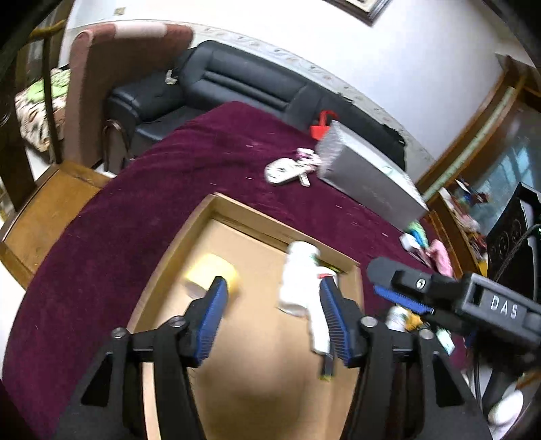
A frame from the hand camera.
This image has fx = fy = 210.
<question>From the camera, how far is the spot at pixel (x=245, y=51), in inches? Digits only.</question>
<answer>40.7</answer>
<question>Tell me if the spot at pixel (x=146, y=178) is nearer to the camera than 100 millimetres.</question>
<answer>No.</answer>
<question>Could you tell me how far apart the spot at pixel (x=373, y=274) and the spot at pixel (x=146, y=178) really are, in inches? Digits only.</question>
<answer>10.0</answer>
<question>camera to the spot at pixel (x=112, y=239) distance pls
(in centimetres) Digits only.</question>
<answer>15.6</answer>
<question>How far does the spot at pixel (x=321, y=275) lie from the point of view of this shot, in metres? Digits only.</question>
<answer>0.222</answer>
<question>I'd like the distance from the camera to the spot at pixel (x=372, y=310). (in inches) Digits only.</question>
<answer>10.5</answer>
